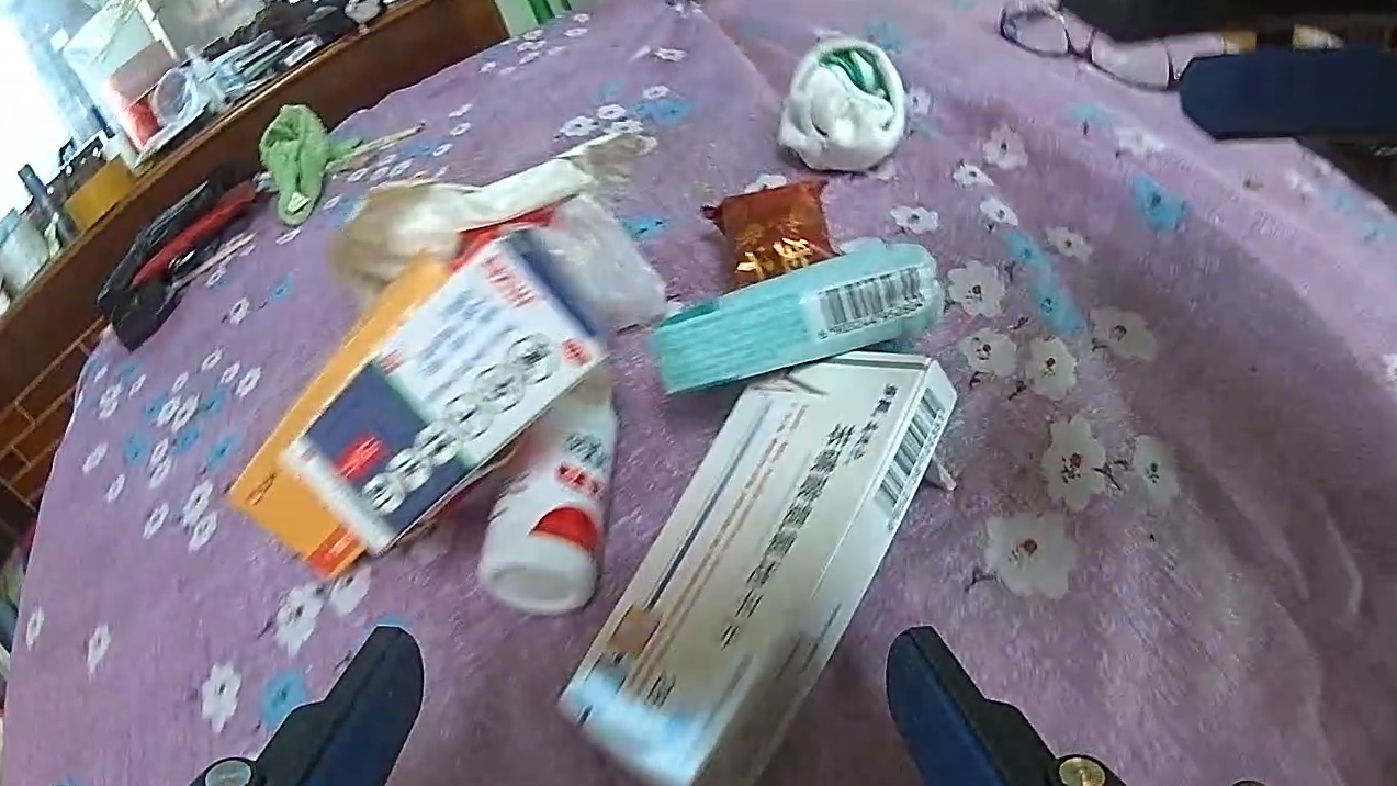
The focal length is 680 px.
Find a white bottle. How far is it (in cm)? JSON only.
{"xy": [550, 523], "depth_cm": 16.4}
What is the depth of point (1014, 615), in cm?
14.0
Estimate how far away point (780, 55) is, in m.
0.381
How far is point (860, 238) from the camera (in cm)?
24.2
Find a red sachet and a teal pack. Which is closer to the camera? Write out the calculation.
Red sachet: pixel (775, 237), depth ≈ 21.0 cm
Teal pack: pixel (801, 315), depth ≈ 15.8 cm
Comparison: 15.8 < 21.0
Closer to the camera: teal pack
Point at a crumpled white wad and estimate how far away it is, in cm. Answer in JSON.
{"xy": [842, 100], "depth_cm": 24.7}
